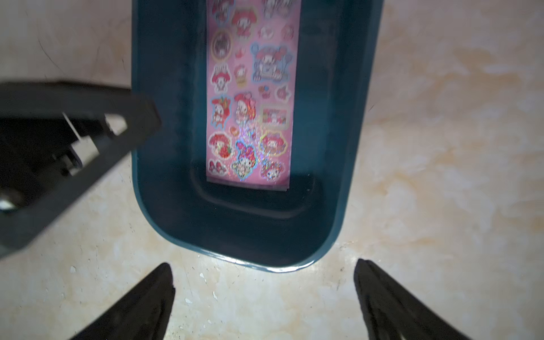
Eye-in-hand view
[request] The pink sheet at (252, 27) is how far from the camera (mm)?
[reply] Roughly 172 mm.
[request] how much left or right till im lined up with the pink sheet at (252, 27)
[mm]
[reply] From here, 13 mm left.
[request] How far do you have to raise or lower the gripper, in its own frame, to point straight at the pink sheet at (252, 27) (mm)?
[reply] I'd say 113 mm up.
